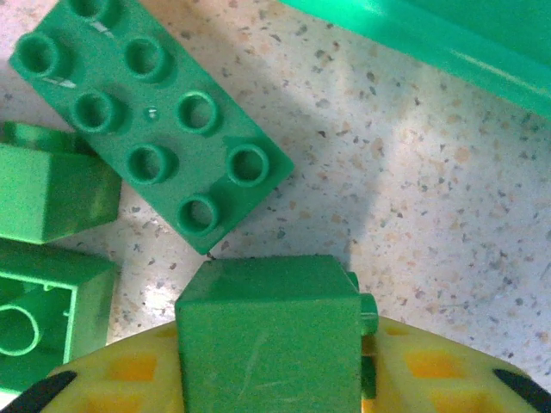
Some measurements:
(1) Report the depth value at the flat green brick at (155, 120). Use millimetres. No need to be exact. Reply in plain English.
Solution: The distance between the lens and the flat green brick at (155, 120) is 76 mm.
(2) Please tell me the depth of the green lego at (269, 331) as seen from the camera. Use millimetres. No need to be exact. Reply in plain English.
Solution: The green lego at (269, 331) sits 71 mm from the camera.
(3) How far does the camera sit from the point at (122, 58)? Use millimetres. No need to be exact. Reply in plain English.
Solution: The estimated depth of the point at (122, 58) from the camera is 71 mm.
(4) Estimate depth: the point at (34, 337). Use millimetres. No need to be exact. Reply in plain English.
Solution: The point at (34, 337) appears at a camera distance of 83 mm.
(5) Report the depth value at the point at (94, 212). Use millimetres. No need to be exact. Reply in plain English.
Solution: The range from the camera to the point at (94, 212) is 86 mm.
